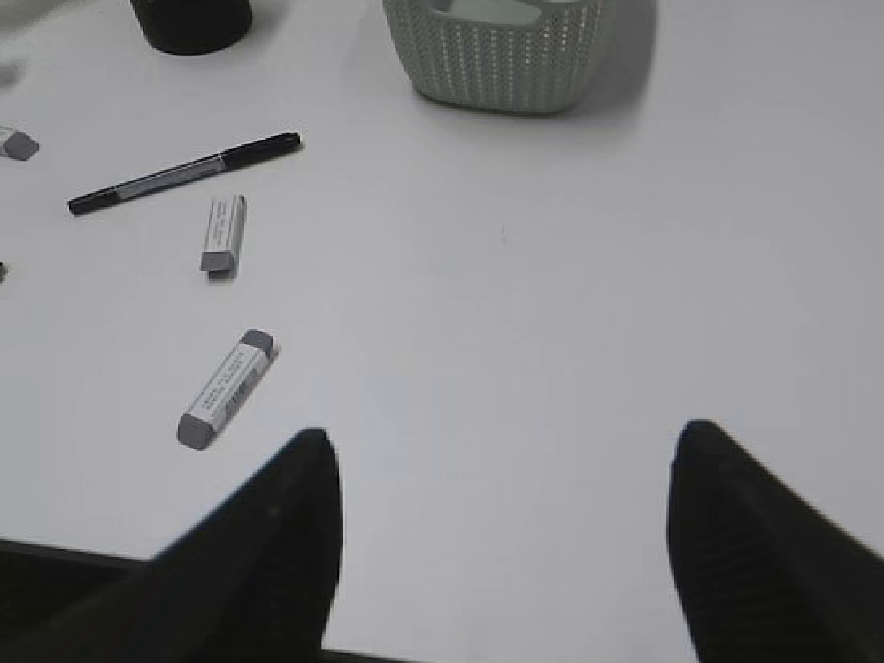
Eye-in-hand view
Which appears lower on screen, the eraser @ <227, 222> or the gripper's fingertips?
The gripper's fingertips.
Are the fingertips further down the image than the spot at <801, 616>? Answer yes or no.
No.
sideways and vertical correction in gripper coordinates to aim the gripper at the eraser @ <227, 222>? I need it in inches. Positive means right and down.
[-6.2, 2.5]
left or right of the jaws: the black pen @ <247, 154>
left
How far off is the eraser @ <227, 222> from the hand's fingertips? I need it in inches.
15.1
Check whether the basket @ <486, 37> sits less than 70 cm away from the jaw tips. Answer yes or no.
Yes.
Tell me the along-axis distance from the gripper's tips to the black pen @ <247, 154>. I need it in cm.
39.8
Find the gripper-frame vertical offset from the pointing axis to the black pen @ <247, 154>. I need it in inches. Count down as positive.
1.4
